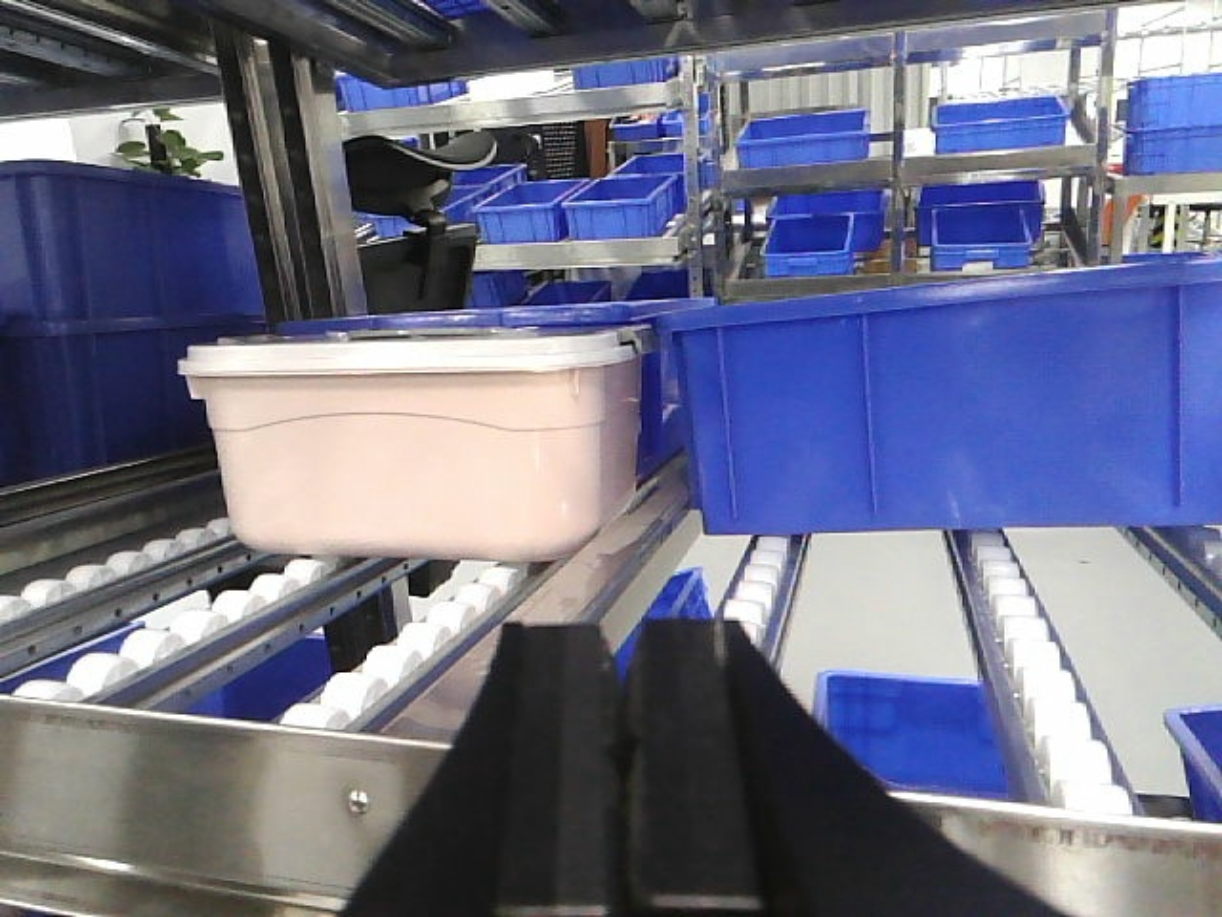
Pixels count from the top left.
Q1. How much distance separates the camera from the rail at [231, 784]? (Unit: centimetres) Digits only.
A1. 38.2

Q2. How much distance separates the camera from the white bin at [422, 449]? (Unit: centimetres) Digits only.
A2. 63.2

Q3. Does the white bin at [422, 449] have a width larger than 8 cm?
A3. Yes.

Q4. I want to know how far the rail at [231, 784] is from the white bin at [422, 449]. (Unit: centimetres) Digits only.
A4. 28.2

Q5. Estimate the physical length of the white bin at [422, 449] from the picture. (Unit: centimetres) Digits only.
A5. 29.6

